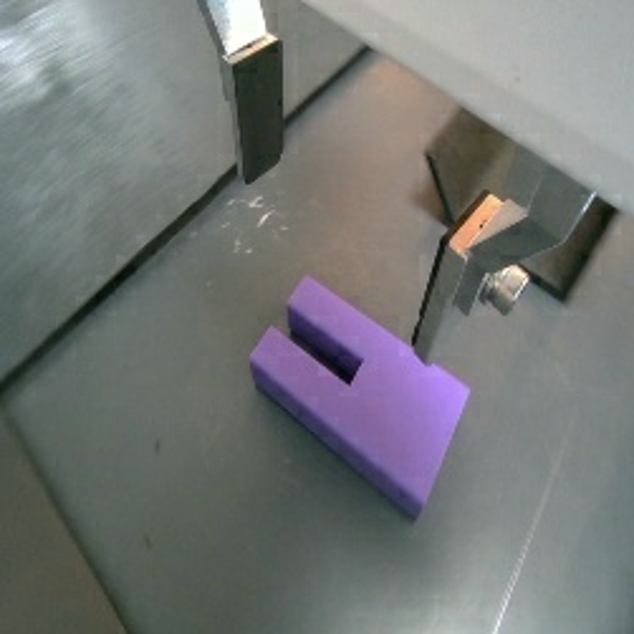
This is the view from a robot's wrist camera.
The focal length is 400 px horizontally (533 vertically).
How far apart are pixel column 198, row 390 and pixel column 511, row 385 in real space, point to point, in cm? 17.3cm
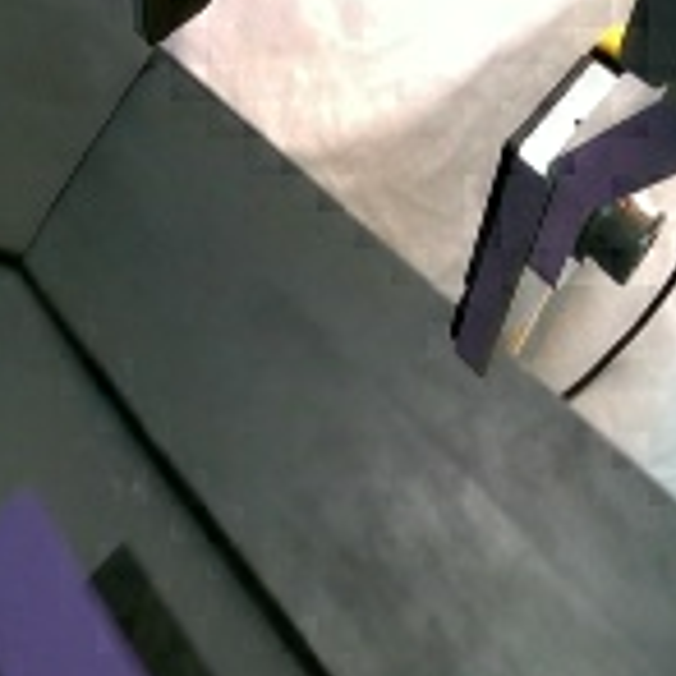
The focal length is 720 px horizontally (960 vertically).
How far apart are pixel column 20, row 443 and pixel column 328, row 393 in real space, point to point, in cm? 17.9cm
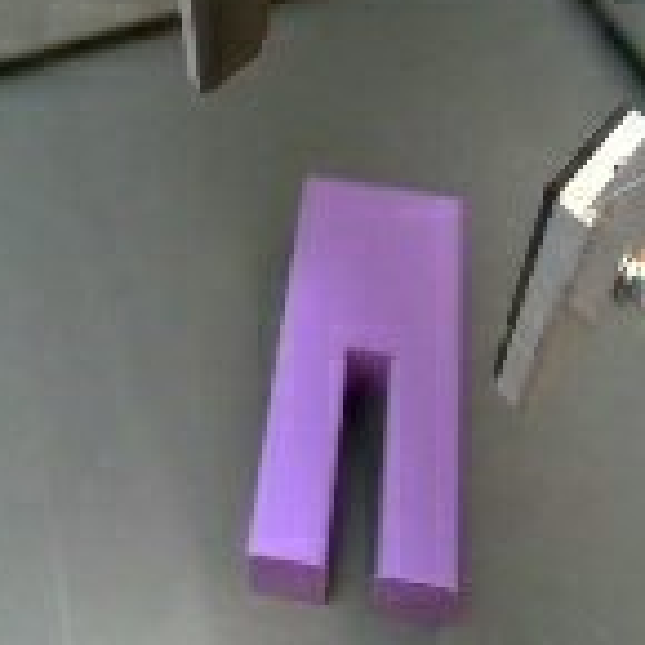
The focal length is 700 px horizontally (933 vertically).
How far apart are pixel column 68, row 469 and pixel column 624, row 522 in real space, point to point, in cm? 16.1cm
